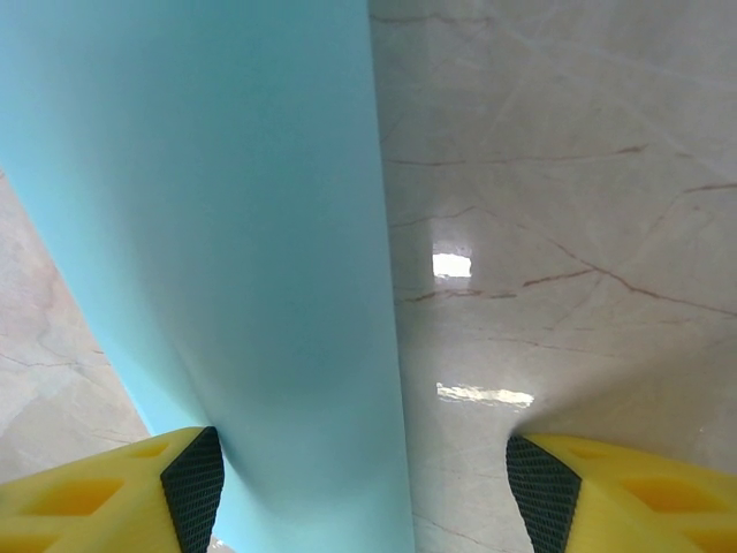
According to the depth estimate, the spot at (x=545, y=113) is 0.055m from the camera.
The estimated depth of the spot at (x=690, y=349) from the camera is 0.067m.
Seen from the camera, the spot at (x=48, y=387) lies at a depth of 0.143m.
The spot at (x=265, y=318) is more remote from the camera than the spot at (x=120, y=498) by 0.020m.
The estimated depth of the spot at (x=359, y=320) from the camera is 0.081m.
